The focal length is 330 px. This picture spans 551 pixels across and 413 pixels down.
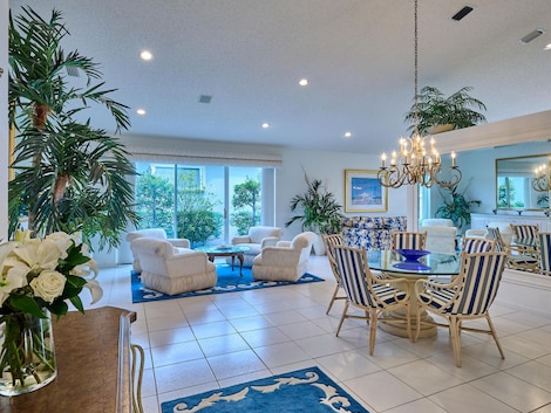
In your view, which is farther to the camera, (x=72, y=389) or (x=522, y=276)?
(x=522, y=276)

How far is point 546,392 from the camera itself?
225cm

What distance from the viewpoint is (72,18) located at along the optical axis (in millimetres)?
3504

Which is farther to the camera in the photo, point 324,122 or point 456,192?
point 324,122

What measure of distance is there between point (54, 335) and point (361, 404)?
1.84m

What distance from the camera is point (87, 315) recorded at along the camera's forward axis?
1666 millimetres

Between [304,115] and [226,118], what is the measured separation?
1.48 m

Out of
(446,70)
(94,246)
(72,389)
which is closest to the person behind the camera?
(72,389)

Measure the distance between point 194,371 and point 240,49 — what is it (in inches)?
146

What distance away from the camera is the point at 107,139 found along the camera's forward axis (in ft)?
8.97

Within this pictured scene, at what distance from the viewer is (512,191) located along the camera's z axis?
4417mm

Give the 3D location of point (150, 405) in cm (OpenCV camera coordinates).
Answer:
(-81, 131, 228)

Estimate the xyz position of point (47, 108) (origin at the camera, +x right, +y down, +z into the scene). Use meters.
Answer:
(-1.67, -0.73, 2.52)

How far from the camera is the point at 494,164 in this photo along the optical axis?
4.47 m

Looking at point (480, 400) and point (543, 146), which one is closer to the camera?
point (480, 400)

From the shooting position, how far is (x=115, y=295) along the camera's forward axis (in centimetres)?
488

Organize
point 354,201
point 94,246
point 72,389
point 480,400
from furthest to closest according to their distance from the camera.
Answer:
point 354,201 > point 94,246 > point 480,400 > point 72,389

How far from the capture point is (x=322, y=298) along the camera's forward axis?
15.0ft

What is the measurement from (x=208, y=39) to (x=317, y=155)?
503 centimetres

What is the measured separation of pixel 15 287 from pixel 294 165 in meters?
7.70

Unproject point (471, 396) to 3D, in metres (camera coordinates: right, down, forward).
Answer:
(1.35, 1.30, 2.25)

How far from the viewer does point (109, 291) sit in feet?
16.7

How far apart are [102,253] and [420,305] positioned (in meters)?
5.99
